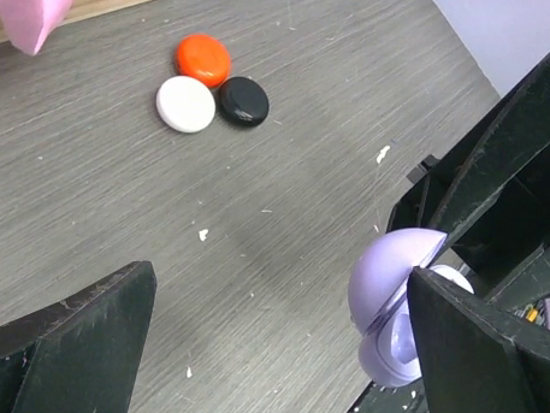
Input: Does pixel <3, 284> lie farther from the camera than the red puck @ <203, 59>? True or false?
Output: false
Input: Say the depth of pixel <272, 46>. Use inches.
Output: Around 19.3 in.
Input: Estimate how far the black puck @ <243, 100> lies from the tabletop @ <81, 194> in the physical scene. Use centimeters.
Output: Somewhere around 16.2 cm.
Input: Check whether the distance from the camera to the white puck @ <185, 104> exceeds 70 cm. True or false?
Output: false
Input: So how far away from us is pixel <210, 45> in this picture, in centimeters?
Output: 42.5 cm from the camera.
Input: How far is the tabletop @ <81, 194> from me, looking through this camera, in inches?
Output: Its depth is about 13.6 in.
